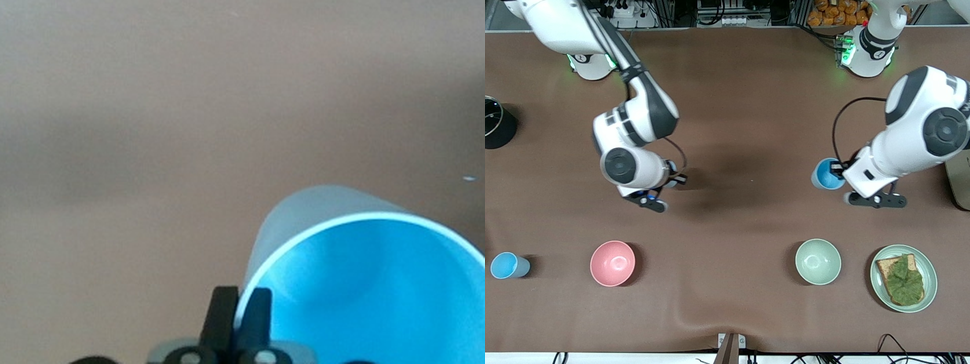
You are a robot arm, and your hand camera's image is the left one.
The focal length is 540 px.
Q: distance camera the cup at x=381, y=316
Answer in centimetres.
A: Roughly 20.6 cm.
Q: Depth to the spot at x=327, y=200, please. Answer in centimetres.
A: Roughly 17.3 cm.
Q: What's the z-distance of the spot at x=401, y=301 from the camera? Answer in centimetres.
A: Roughly 20.1 cm.
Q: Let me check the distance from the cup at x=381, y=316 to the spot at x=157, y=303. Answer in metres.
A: Roughly 0.309 m.
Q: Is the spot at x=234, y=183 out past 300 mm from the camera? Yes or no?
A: Yes.
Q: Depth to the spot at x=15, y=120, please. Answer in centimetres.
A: Roughly 41.2 cm.
